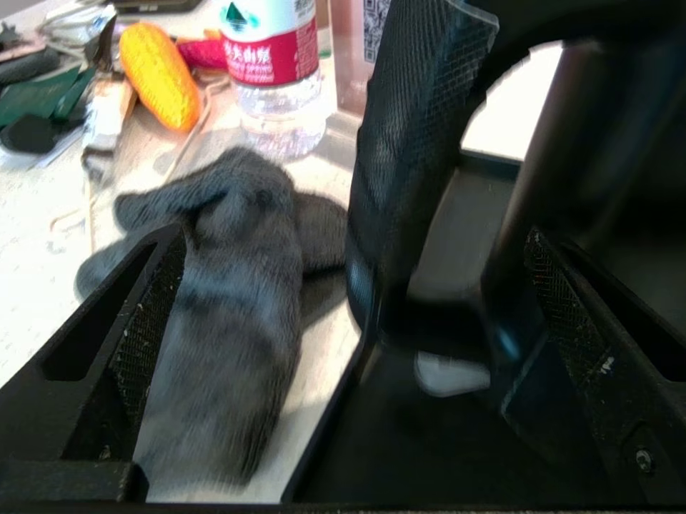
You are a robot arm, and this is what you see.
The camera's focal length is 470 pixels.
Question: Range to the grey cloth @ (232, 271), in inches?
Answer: About 8.7 in from the camera.

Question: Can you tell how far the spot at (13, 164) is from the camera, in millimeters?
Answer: 360 mm.

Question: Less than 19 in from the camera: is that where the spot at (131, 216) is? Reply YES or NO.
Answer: YES

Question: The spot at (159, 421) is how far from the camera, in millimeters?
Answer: About 199 mm from the camera.

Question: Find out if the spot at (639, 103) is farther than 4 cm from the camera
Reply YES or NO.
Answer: YES

